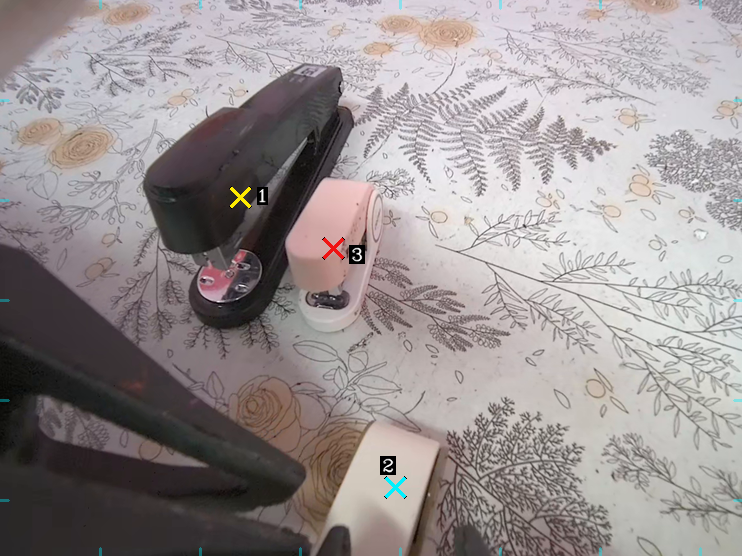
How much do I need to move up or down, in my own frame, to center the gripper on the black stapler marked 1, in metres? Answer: up by 0.052 m
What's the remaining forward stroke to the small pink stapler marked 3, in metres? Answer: 0.086 m
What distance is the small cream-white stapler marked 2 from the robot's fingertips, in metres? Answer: 0.022 m
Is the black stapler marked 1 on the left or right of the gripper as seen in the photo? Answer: left
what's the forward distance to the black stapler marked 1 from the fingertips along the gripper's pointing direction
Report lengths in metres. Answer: 0.101 m
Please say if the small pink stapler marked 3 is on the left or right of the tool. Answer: left
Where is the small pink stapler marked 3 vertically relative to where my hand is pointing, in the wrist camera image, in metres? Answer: up by 0.038 m
